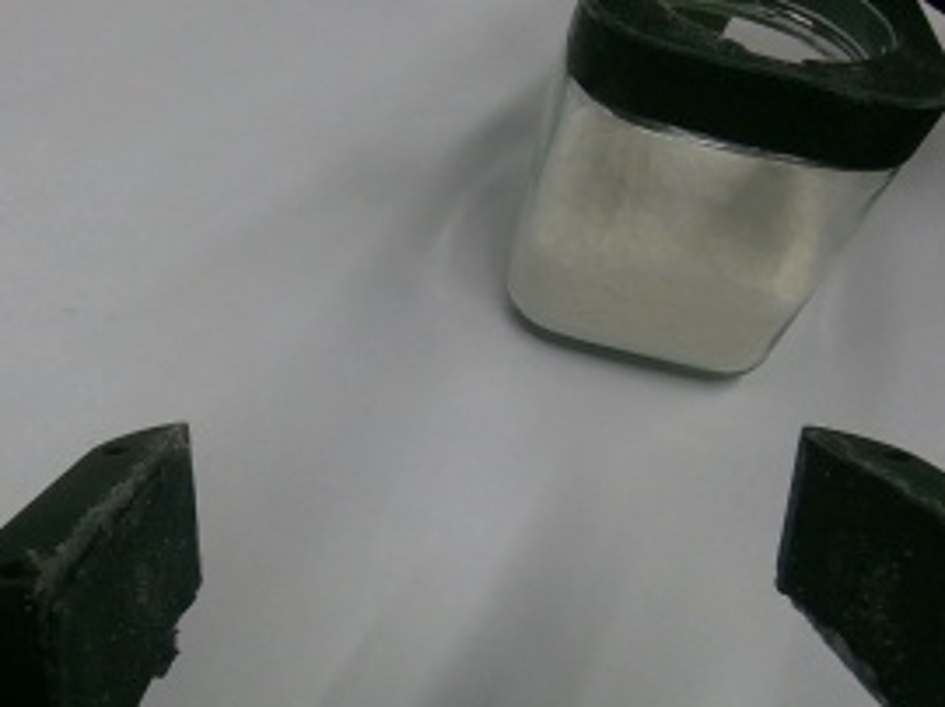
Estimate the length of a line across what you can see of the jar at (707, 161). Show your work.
Actual span ≈ 6.8 cm
Edges: (556, 122), (870, 204)
Apparent span = √((870 - 556)² + (204 - 122)²) = 325 px
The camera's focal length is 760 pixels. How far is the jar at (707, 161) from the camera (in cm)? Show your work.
Distance = focal length × actual span / apparent span = 760 × 6.8 / 325 = 15.9 cm
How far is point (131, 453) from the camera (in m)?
0.09
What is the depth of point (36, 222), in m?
0.21
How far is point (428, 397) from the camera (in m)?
0.18
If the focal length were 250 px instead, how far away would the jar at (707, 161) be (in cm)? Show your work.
Distance = focal length × actual span / apparent span = 250 × 6.8 / 325 = 5.2 cm
